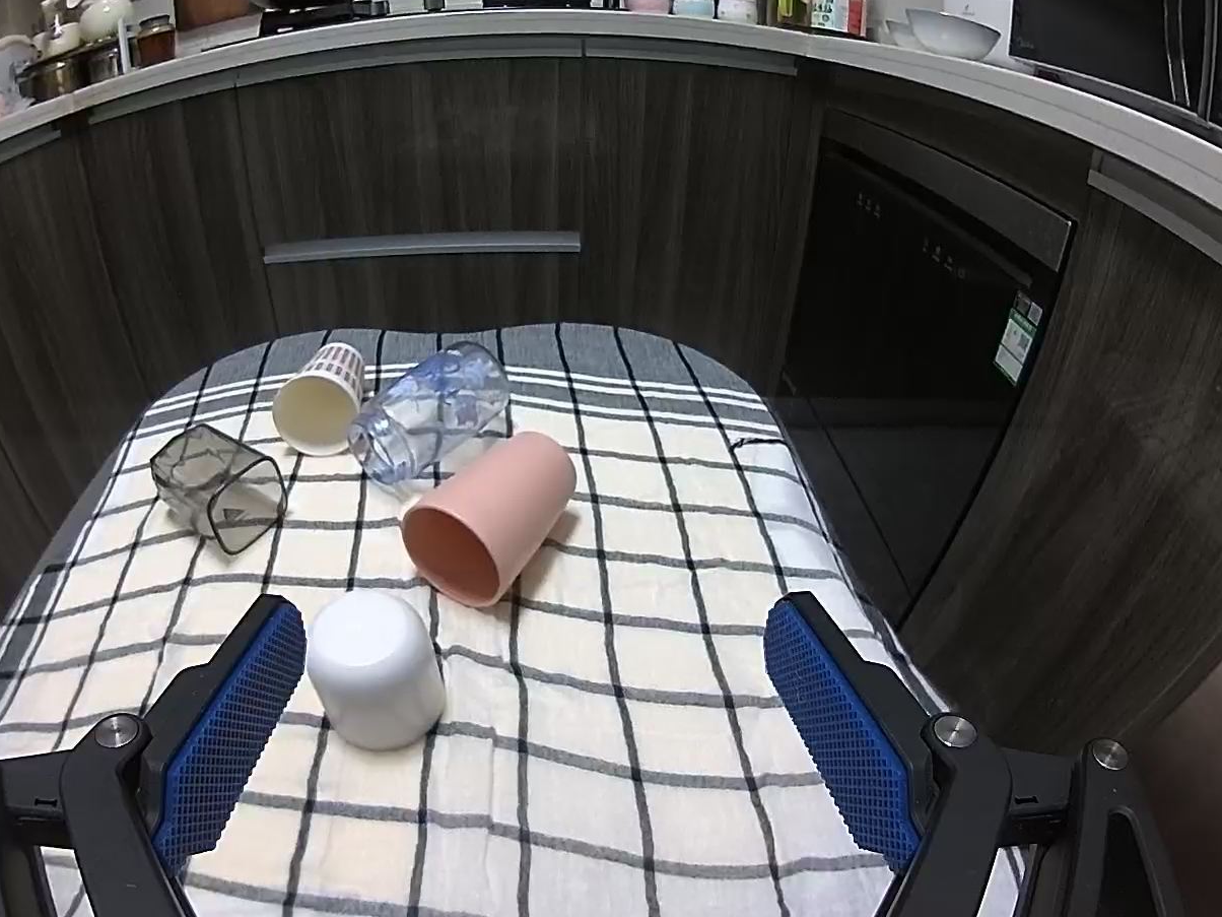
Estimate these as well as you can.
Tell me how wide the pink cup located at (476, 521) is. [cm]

My estimate is 6.3 centimeters.

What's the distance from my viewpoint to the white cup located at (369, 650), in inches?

That's 10.6 inches.

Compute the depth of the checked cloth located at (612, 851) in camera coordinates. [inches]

Roughly 9.5 inches from the viewpoint.

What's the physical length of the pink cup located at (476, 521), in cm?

12.0 centimeters.

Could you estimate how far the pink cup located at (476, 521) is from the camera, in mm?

About 336 millimeters.

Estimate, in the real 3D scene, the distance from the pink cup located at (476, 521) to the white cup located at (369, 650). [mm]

Looks like 95 millimeters.

